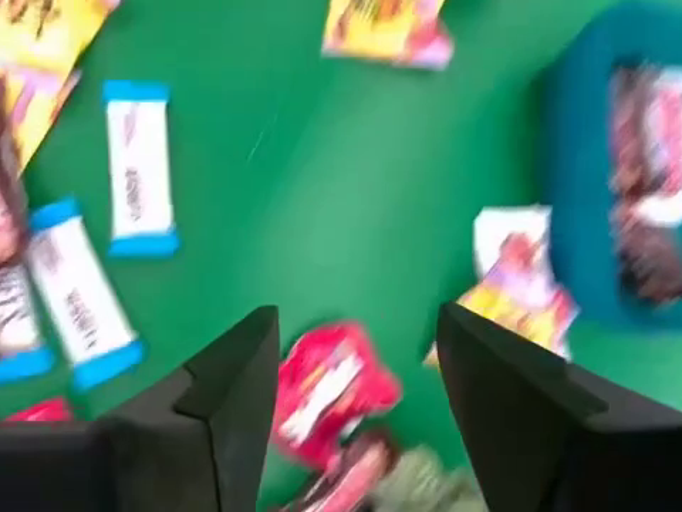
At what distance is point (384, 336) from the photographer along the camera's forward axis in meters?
0.28

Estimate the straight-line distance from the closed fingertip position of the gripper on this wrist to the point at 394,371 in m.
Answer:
0.18

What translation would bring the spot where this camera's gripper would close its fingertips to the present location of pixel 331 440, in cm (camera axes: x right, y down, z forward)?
(-0.9, 8.5, 15.0)

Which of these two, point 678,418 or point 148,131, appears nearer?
point 678,418

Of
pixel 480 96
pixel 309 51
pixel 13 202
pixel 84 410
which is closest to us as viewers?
pixel 13 202

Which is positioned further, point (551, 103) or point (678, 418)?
point (551, 103)

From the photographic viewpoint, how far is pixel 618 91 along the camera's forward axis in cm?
31.2

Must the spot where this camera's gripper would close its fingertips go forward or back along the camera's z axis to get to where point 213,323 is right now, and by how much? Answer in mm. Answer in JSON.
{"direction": "forward", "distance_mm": 148}

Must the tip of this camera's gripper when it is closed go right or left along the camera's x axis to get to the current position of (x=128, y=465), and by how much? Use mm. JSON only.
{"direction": "left", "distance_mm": 21}

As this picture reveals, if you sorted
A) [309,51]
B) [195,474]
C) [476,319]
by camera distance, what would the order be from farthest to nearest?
[309,51]
[476,319]
[195,474]

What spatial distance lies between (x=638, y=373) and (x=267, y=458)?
260mm

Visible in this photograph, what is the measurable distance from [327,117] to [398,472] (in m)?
0.20

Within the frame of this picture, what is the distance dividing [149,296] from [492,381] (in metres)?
0.21

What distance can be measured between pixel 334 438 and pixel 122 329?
131 millimetres

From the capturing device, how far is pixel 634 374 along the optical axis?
0.33 meters

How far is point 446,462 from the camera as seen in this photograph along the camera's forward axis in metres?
0.29

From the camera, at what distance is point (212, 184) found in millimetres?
263

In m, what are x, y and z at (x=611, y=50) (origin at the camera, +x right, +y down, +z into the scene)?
(0.176, -0.134, 0.312)

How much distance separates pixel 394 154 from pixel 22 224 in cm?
21.0

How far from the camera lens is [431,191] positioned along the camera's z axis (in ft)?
0.98

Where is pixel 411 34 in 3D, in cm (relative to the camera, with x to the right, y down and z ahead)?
(4.4, -13.8, 29.2)

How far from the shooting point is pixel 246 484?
3.00 inches

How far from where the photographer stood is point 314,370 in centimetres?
25.4

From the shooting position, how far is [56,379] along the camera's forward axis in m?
0.23

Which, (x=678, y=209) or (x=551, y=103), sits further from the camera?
(x=678, y=209)

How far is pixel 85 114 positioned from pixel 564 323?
298 millimetres

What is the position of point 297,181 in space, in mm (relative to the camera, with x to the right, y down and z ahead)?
(-26, -45, 277)
